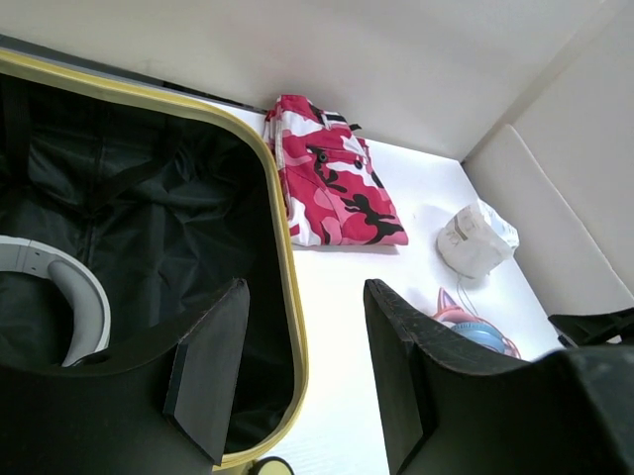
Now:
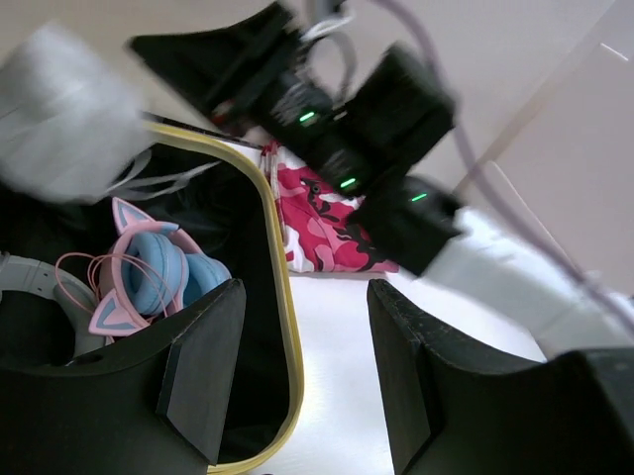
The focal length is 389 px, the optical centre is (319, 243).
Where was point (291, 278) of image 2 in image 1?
[297, 254]
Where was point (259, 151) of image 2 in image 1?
[262, 116]
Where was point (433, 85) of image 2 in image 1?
moved
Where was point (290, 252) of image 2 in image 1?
[296, 226]
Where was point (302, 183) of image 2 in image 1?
[308, 151]
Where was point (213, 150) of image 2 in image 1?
[212, 118]
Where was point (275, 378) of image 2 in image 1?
[280, 361]
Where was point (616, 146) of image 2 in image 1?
out of view
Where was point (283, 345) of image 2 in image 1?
[288, 327]
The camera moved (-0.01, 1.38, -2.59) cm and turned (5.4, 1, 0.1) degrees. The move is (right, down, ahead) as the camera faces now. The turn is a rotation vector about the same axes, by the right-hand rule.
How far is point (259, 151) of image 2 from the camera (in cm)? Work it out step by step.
In image 1: (262, 116)
Lens distortion: small
Corrected for the turn = (262, 116) rotated by (-5.4, -1, -0.1) degrees = (256, 155)
Disparity in y = 155 - 151 = 4 px, too small to triangulate
Estimated depth ≈ 78.1 cm
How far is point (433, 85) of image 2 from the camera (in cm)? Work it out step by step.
In image 1: it moved, so can't triangulate
Estimated depth ≈ 24.1 cm
